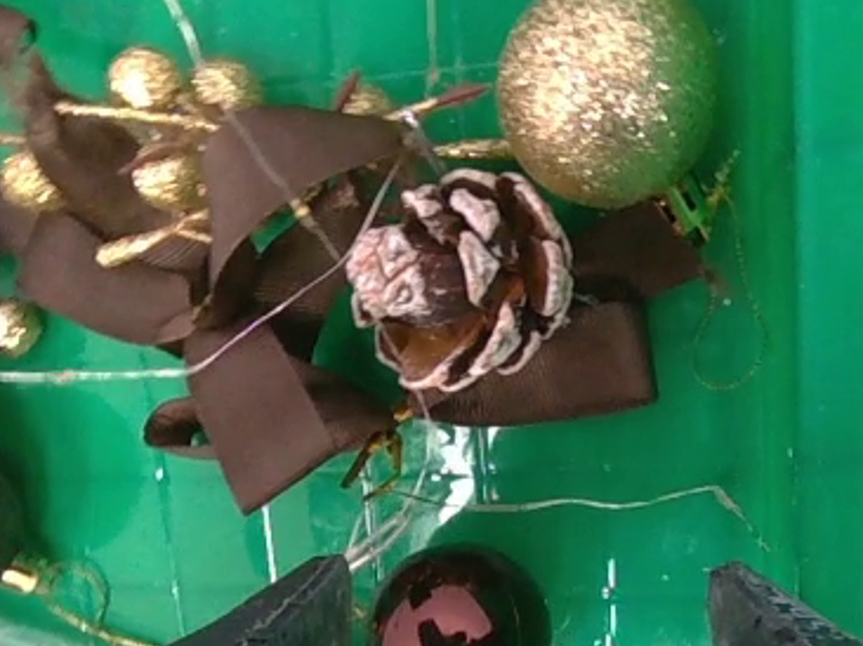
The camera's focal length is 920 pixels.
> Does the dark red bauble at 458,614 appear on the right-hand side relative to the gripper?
no
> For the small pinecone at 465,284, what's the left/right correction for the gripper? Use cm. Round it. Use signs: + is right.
-1
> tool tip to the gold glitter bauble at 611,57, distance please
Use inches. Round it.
3
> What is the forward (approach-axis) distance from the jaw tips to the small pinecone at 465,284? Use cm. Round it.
4
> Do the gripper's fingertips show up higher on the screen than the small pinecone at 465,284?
no
